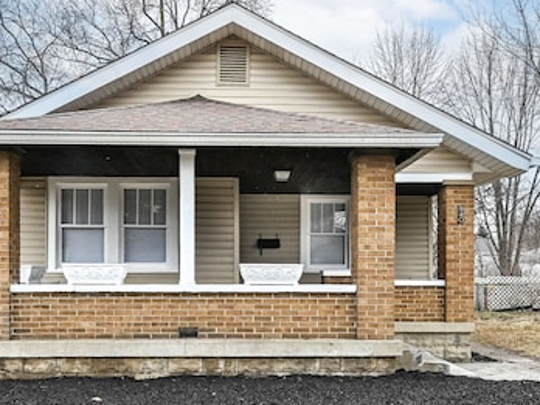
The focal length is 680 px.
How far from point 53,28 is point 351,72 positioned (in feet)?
50.3

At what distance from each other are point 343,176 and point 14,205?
4.77 metres

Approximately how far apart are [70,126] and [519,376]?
21.0ft

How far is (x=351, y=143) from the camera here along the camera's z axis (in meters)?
7.92

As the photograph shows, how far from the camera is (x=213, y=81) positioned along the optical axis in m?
10.5

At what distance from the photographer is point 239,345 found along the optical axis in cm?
795

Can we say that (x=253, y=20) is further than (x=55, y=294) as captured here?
Yes

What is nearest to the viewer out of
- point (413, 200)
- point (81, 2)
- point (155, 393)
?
point (155, 393)

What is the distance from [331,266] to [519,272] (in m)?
16.2

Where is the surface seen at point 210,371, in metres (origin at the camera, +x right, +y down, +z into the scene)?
(-0.71, 1.99, 7.96)

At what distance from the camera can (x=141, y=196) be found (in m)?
10.3

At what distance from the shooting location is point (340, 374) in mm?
8102

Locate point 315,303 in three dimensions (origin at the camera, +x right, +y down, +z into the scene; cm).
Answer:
(54, 121, 821)

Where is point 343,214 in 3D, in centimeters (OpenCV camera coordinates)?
(125, 22, 1179)

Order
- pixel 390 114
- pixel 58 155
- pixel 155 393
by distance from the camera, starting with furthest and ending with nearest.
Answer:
pixel 390 114, pixel 58 155, pixel 155 393

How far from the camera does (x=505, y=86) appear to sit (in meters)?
25.2

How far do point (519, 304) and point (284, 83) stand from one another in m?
14.5

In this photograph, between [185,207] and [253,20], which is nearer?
[185,207]

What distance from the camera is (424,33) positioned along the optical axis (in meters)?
26.8

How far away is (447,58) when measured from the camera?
26.5 metres

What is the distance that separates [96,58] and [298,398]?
19032 mm

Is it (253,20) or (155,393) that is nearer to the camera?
(155,393)

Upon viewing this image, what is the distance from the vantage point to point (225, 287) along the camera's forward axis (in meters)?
8.12
